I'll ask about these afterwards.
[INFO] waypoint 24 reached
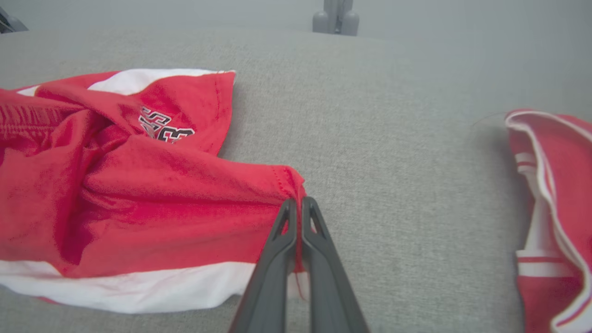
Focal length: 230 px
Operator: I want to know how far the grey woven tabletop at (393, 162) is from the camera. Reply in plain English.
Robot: It's 180mm away.
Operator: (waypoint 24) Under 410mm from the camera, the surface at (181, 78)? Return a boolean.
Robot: True
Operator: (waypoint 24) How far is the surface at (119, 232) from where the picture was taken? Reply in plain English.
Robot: About 138mm.
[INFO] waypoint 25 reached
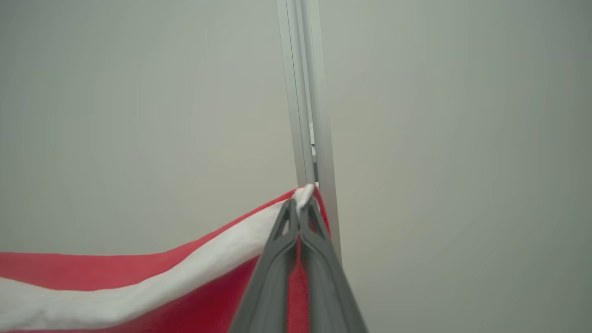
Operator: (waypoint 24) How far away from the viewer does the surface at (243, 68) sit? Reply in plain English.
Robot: I'd say 242mm.
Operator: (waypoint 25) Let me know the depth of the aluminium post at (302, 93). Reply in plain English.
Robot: It's about 432mm away.
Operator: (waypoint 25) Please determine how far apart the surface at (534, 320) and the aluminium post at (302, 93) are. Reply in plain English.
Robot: That's roughly 614mm.
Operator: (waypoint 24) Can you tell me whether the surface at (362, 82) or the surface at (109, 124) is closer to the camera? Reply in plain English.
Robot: The surface at (109, 124) is nearer.
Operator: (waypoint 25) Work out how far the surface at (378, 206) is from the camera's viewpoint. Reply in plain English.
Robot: 447mm, roughly.
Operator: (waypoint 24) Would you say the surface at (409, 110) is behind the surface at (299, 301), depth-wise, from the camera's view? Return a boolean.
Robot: True
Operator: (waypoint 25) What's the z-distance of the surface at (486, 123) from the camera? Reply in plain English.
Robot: Close to 384mm.
